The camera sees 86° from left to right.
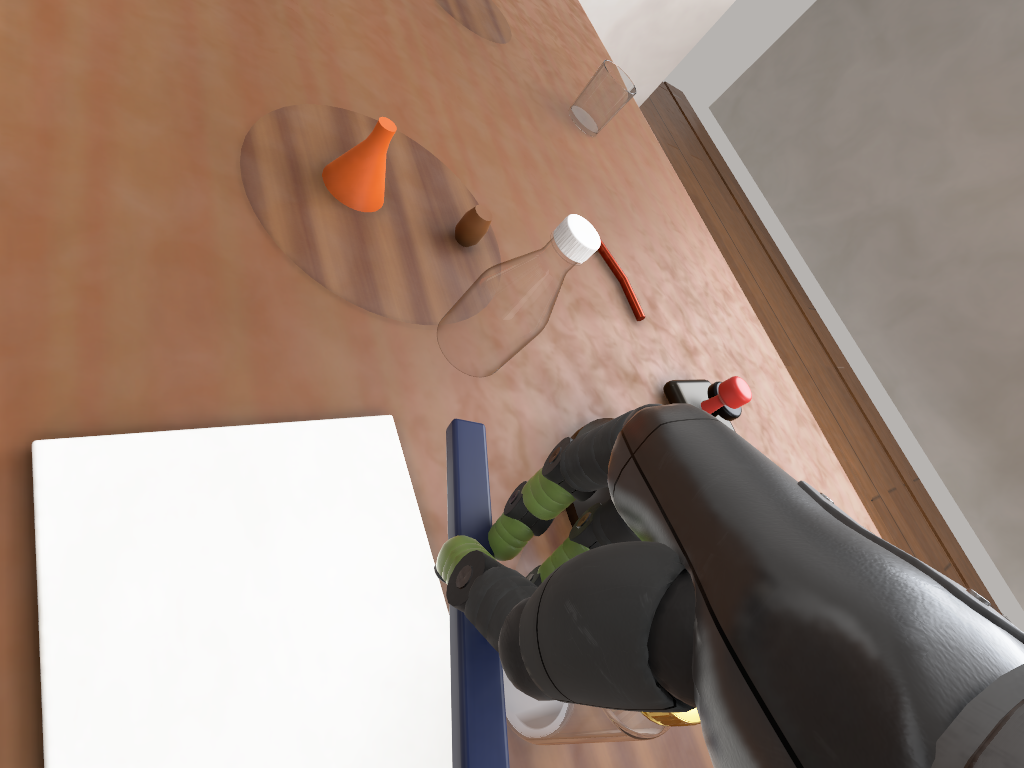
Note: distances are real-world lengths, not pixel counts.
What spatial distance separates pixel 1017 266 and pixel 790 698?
172.60 inches

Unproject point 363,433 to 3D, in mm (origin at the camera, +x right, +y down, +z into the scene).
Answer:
(-103, 34, 382)

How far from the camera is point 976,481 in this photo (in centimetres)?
338.9

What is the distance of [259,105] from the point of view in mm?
491

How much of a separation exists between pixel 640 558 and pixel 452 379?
0.380 m

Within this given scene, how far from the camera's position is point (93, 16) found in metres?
0.430

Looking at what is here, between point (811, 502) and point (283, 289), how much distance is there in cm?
39.8

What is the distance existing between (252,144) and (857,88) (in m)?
4.675

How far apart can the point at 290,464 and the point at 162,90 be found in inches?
12.94

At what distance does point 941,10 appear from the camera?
11.434ft

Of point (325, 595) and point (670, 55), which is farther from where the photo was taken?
point (670, 55)

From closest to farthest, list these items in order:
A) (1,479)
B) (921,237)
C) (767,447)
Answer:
(1,479), (767,447), (921,237)

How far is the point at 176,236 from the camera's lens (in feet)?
1.251

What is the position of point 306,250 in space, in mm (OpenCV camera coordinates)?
(-165, -107, 441)

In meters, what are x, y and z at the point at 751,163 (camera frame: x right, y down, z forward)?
(1.924, -1.771, 4.414)

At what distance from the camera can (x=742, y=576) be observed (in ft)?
0.265

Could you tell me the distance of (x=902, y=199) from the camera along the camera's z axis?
3655mm

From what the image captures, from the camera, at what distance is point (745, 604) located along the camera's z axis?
0.077 m

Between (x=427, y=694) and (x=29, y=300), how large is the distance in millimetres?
319

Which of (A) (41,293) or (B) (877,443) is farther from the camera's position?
(B) (877,443)

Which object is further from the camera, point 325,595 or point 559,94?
point 559,94

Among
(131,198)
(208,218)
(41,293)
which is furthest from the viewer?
(208,218)

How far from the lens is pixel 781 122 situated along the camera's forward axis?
4.234m
